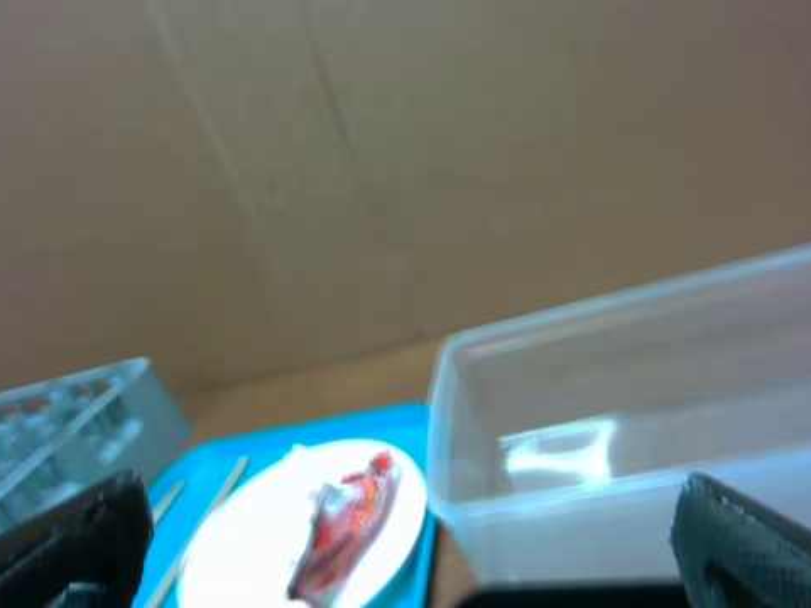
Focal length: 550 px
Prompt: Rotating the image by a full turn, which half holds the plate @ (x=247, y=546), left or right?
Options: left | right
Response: left

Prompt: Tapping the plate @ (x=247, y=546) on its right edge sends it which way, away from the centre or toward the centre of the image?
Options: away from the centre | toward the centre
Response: away from the centre

